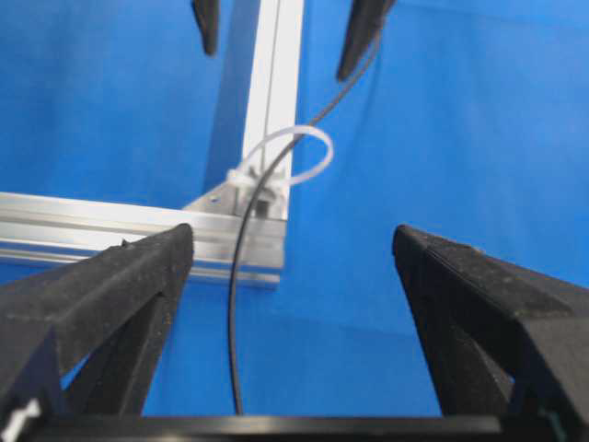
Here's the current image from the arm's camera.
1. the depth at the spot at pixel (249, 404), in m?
0.297 m
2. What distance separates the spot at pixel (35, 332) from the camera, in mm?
76 mm
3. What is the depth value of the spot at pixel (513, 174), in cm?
39.6 cm
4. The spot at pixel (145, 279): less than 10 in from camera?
yes
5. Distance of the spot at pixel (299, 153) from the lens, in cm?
38.3 cm
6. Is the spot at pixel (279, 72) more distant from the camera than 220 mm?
yes
